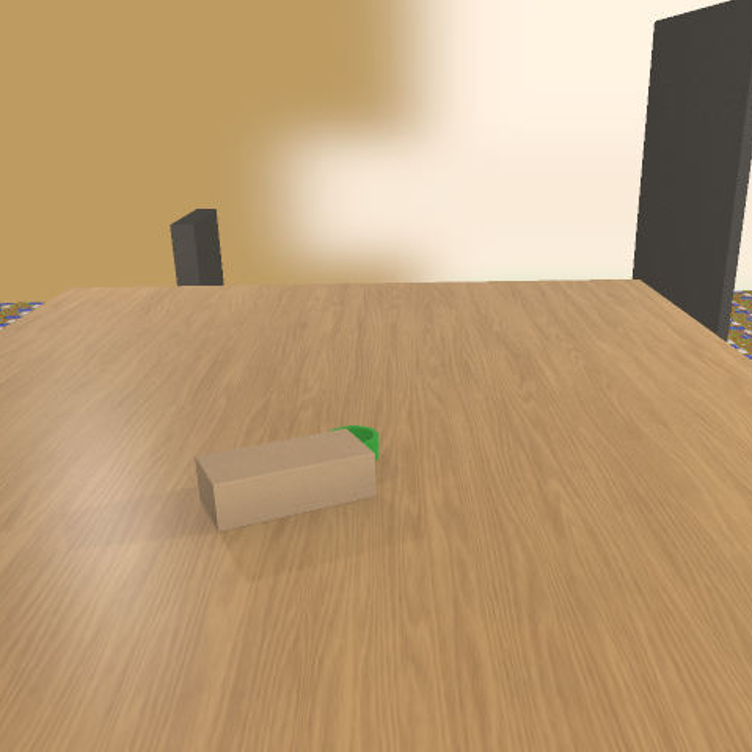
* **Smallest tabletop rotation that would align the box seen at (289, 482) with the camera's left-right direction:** 24 deg
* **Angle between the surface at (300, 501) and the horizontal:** 90 deg
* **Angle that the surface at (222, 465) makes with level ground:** 0 deg
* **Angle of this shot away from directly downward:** 72 deg
